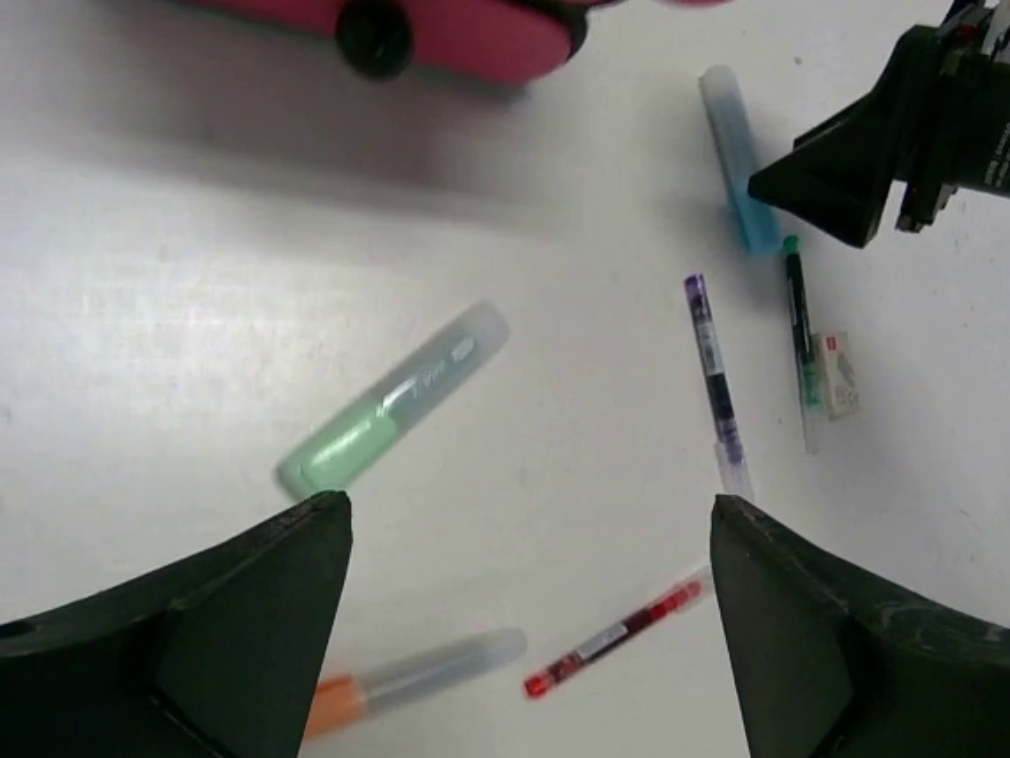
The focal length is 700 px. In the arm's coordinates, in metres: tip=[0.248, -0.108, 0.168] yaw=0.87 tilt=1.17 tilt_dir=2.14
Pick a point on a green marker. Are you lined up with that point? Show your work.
Green marker: at (392, 426)
Going straight down, the gripper lands at: (320, 531)
Error right in the image ≈ 0.020 m
Error up in the image ≈ 0.041 m
Image right, in the arm's axes = (cos(yaw), sin(yaw)) = (cos(0.87), sin(0.87)) = (0.645, 0.764)
Image up, in the arm's axes = (-sin(yaw), cos(yaw)) = (-0.764, 0.645)
Move = error right × image right + error up × image up = 0.020 × (0.645, 0.764) + 0.041 × (-0.764, 0.645) = (-0.018, 0.042) m
Goal = tip + move = (0.248, -0.108) + (-0.018, 0.042) = (0.230, -0.066) m
Distance to move = √((-0.018)² + 0.042²) = 0.046 m
Lined up (within 0.02 m)? 0.046 ≥ 0.02, so no
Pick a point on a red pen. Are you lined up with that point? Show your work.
Red pen: at (618, 633)
Going straight down, the gripper lands at: (320, 531)
Error right in the image ≈ 0.147 m
Error up in the image ≈ -0.047 m
Image right, in the arm's axes = (cos(yaw), sin(yaw)) = (cos(0.87), sin(0.87)) = (0.645, 0.764)
Image up, in the arm's axes = (-sin(yaw), cos(yaw)) = (-0.764, 0.645)
Move = error right × image right + error up × image up = 0.147 × (0.645, 0.764) + (-0.047) × (-0.764, 0.645) = (0.131, 0.082) m
Goal = tip + move = (0.248, -0.108) + (0.131, 0.082) = (0.379, -0.026) m
Distance to move = √(0.131² + 0.082²) = 0.155 m
Lined up (within 0.02 m)? 0.155 ≥ 0.02, so no
